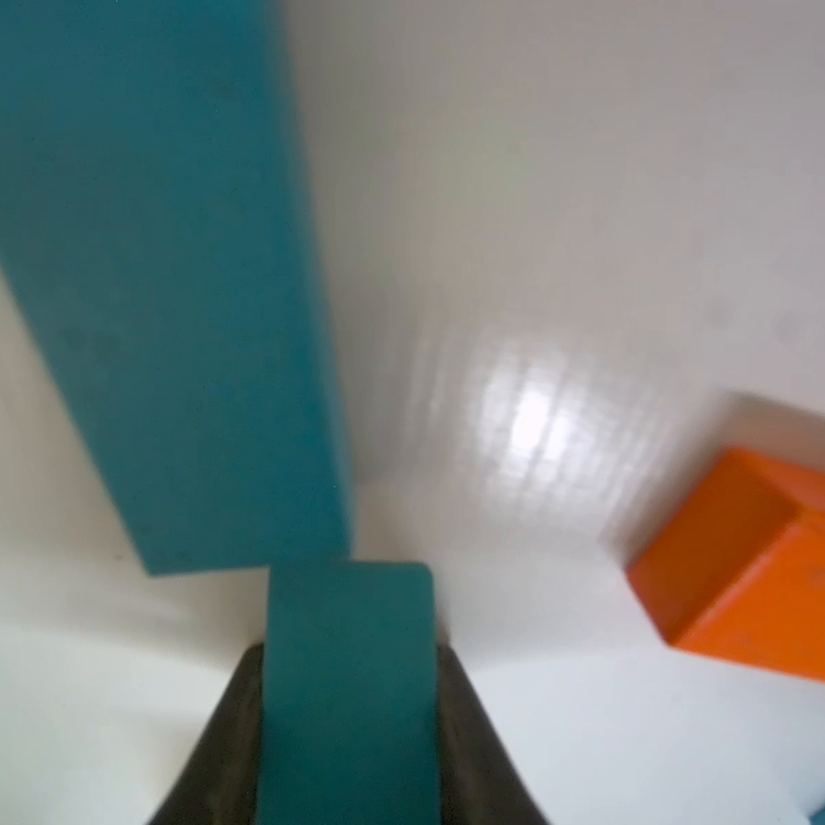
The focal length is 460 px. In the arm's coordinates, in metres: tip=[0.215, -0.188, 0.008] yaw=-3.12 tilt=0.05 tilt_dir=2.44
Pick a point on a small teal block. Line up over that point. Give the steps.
Small teal block: pixel (350, 679)
Going straight down, the gripper lands at: (350, 671)
Gap right in the image ≈ -0.001 m
Gap up in the image ≈ 0.017 m
Image right, in the arm's axes = (cos(yaw), sin(yaw)) = (cos(-3.12), sin(-3.12)) = (-1.000, -0.022)
Image up, in the arm's axes = (-sin(yaw), cos(yaw)) = (0.022, -1.000)
Move = gap right × image right + gap up × image up = -0.001 × (-1.000, -0.022) + 0.017 × (0.022, -1.000) = (0.001, -0.017) m
New position = tip + move = (0.215, -0.188) + (0.001, -0.017) = (0.216, -0.205) m
Length of the move = √(0.001² + (-0.017)²) = 0.017 m
Lined up before the move (within 0.02 m)? 0.017 < 0.02, so yes
